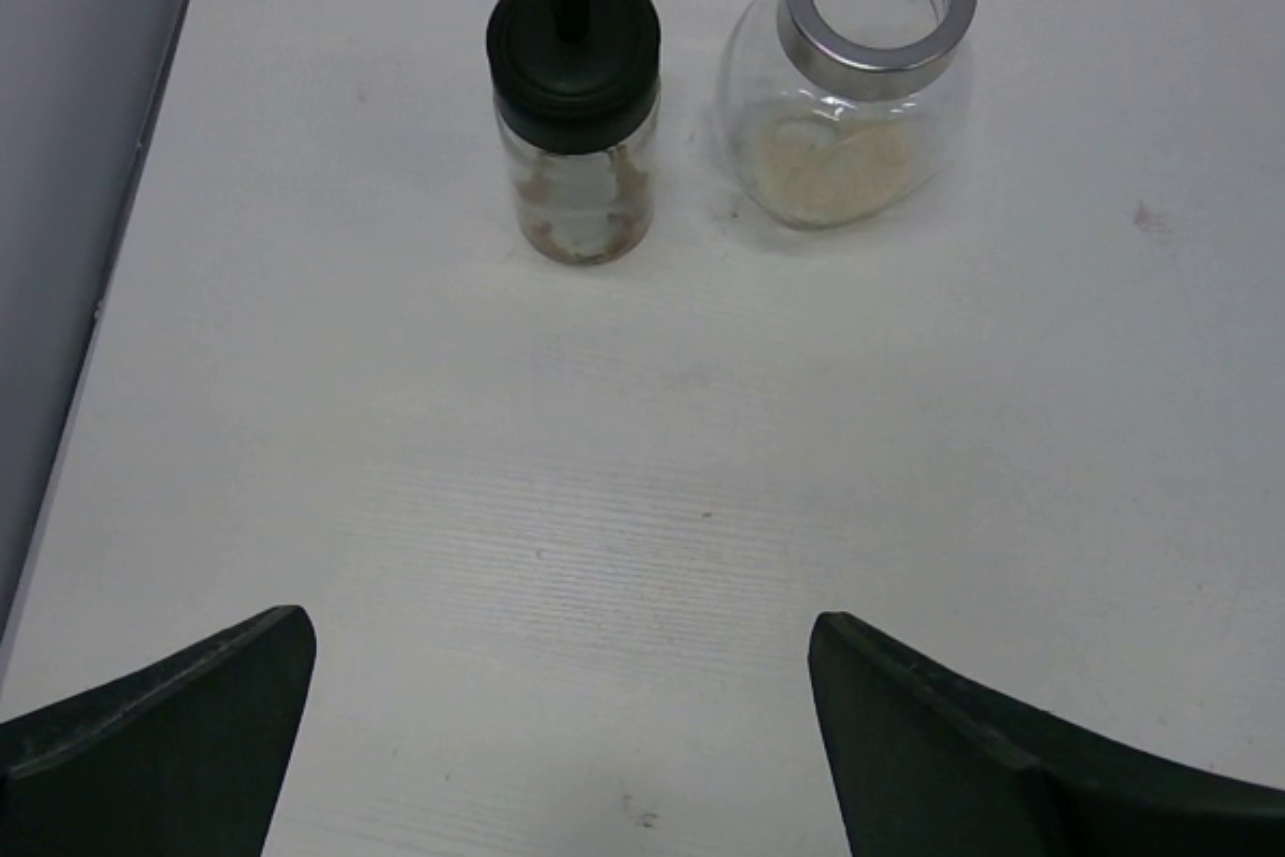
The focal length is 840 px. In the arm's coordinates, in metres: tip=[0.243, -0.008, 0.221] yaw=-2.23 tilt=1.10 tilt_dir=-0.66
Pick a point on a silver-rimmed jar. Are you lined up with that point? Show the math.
Silver-rimmed jar: pixel (846, 119)
Spot straight below the gripper: (584, 680)
Error right in the picture ≈ 0.100 m
Error up in the picture ≈ 0.203 m
Picture right, in the arm's axes = (cos(yaw), sin(yaw)) = (cos(-2.23), sin(-2.23)) = (-0.612, -0.790)
Picture up, in the arm's axes = (-sin(yaw), cos(yaw)) = (0.790, -0.612)
Move = error right × picture right + error up × picture up = 0.100 × (-0.612, -0.790) + 0.203 × (0.790, -0.612) = (0.099, -0.203) m
Goal = tip + move = (0.243, -0.008) + (0.099, -0.203) = (0.342, -0.211) m
Distance to move = √(0.099² + (-0.203)²) = 0.226 m
Lined up (within 0.02 m)? 0.226 ≥ 0.02, so no
